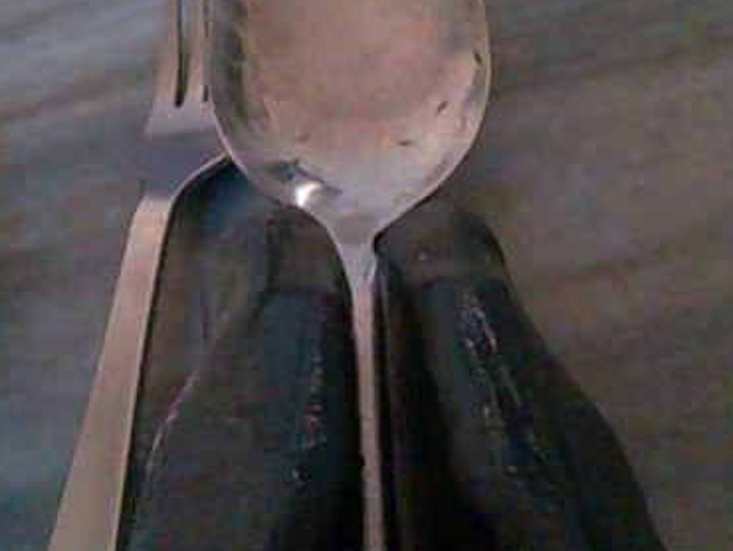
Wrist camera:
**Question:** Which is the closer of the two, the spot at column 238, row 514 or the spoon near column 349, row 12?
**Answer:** the spot at column 238, row 514

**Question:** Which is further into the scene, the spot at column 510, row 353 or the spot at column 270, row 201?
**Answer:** the spot at column 270, row 201

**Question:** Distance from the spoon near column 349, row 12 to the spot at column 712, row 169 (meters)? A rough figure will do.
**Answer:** 0.05 meters

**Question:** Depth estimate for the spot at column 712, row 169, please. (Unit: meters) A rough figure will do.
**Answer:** 0.11 meters

